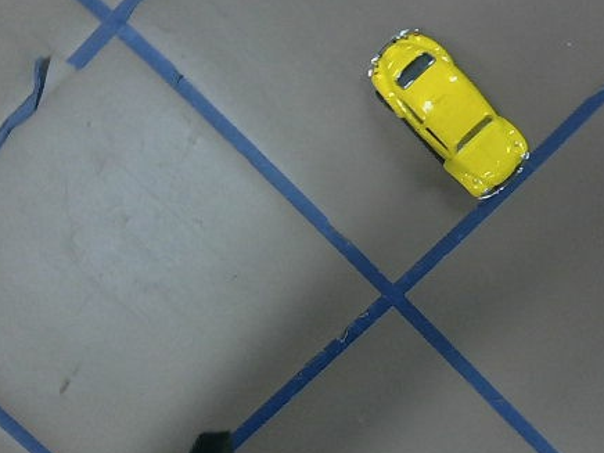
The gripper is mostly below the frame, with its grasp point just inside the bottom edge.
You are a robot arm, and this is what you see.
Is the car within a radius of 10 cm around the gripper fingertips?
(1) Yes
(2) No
2
